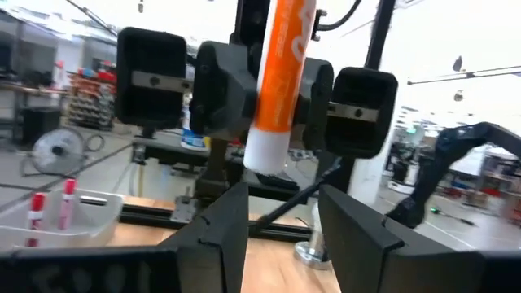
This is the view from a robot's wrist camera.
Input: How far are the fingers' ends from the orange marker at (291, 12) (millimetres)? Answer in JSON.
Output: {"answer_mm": 69}
